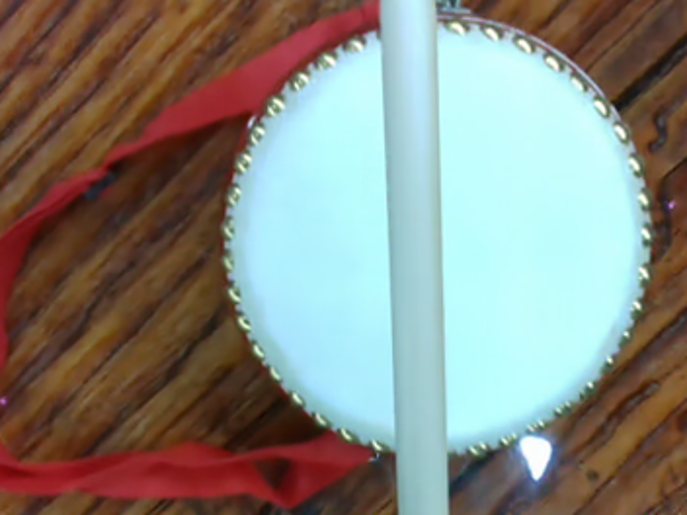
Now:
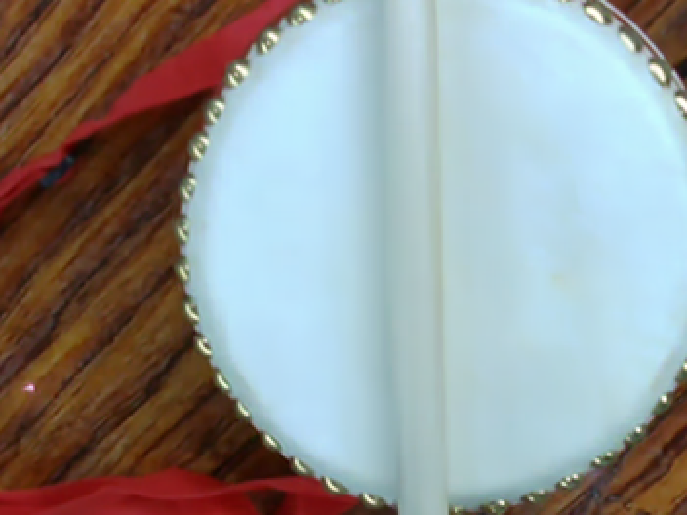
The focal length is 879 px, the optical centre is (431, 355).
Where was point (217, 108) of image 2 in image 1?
[258, 132]
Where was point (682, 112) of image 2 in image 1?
[619, 137]
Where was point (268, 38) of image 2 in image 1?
[299, 78]
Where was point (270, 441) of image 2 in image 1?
[296, 400]
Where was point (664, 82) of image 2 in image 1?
[605, 115]
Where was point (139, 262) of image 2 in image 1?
[162, 264]
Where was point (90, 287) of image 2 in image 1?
[119, 286]
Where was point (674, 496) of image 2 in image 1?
[617, 457]
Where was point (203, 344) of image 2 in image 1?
[243, 320]
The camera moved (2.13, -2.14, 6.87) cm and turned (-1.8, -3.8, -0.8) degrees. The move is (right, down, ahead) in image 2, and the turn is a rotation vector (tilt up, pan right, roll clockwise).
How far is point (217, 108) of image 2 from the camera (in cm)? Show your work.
In image 1: (258, 132)
Lens distortion: small
Without the rotation = (258, 132) rotated by (1.8, 3.8, 0.8) degrees = (320, 103)
Disparity in x = 320 − 217 = 103 px
Pixels from centre = 320 − 431 = -111 px
Depth = (focal length × move right − pixels from centre × move ahead) / disparity = (879 × 2.13 − (-111) × 6.87) / 103 = (1872.27 − (-762.57)) / 103 = 2634.84 / 103 = 25.6 cm
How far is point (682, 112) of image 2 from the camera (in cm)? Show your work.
In image 1: (619, 137)
Lens distortion: small
Without the rotation = (619, 137) rotated by (1.8, 3.8, 0.8) degrees = (686, 107)
Disparity in y = 107 − 112 = -5 px, too small to triangulate
Estimated depth ≈ 25.1 cm
